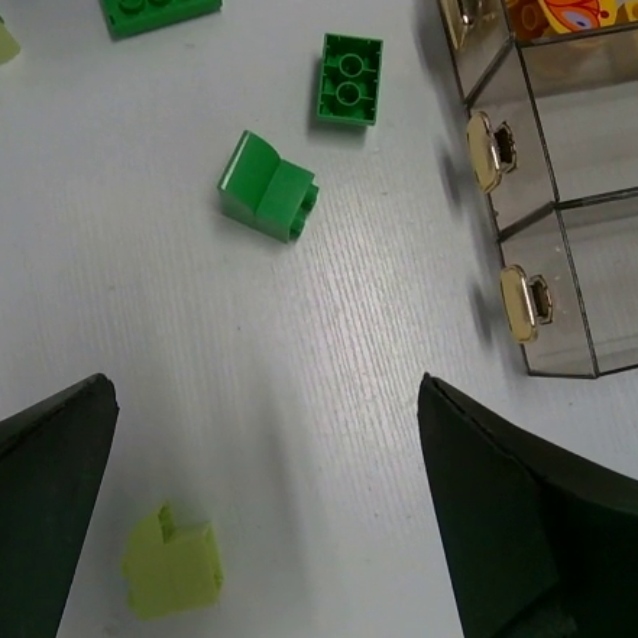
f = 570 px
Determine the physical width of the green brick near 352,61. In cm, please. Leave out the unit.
3.2
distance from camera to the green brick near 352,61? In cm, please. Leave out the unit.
30.4
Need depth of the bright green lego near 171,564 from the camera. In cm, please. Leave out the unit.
26.3
